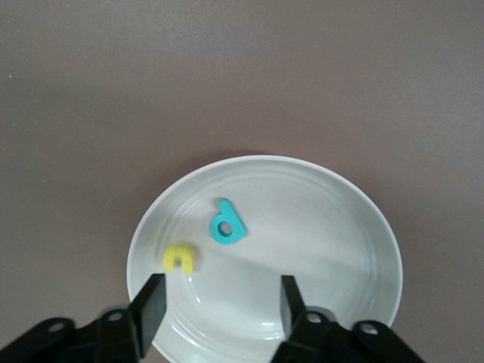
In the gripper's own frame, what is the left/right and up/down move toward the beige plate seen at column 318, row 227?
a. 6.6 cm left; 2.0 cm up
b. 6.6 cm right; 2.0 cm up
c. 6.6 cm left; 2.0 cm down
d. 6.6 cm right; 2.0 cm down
b.

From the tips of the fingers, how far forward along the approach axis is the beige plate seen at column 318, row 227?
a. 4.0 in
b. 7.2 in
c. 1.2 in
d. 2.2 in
d.

